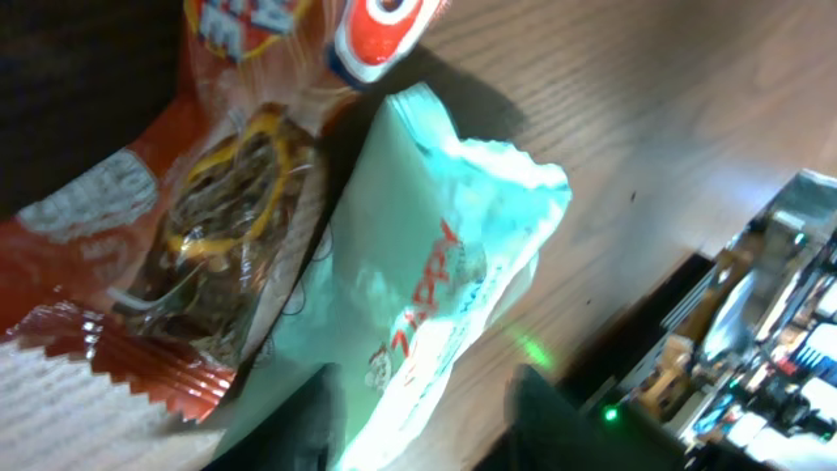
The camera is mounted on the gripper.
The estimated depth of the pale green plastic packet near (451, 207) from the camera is 9.6 cm.
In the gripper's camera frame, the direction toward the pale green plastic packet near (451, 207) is up.
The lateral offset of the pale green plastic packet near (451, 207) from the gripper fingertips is 0.8 cm to the right.
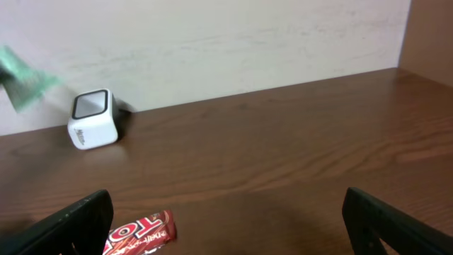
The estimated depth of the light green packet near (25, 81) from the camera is 37.2 cm.
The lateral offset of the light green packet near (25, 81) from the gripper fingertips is 32.7 cm to the left.
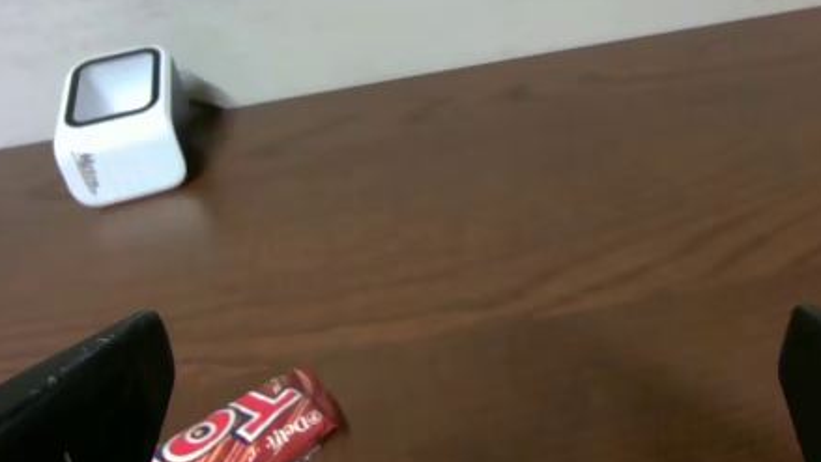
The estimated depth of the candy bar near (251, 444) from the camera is 25.0 cm.
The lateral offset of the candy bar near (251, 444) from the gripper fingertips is 9.0 cm to the left.
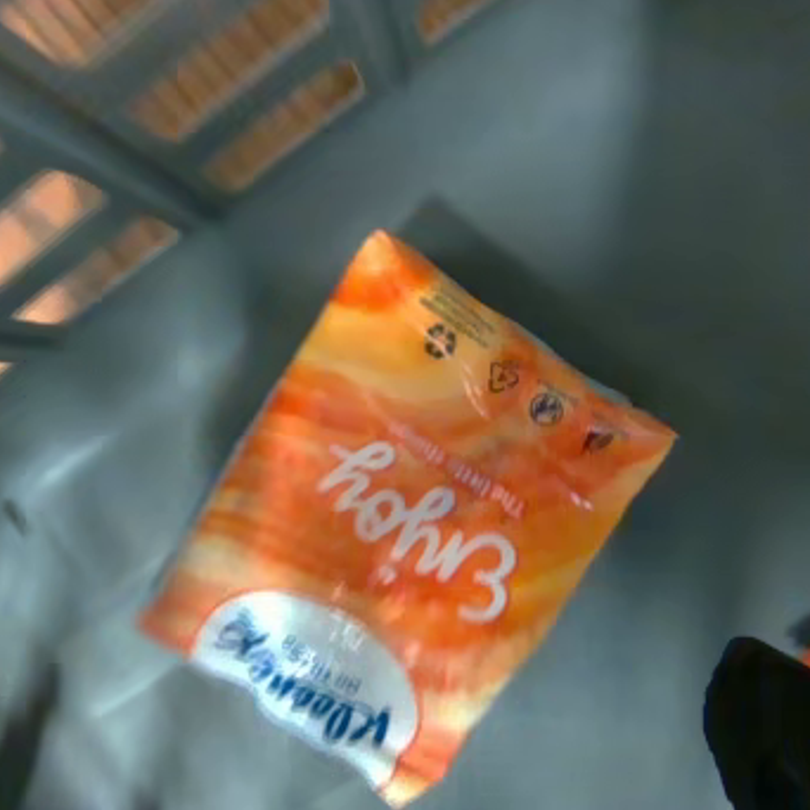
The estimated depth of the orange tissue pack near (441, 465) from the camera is 10.6 cm.
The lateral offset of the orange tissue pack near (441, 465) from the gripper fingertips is 1.5 cm to the right.
